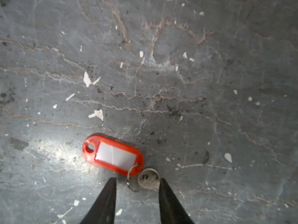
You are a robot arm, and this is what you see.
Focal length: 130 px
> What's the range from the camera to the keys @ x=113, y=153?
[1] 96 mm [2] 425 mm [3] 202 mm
1
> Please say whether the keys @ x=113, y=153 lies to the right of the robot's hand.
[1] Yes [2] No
2
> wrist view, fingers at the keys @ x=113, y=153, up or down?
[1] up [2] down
1
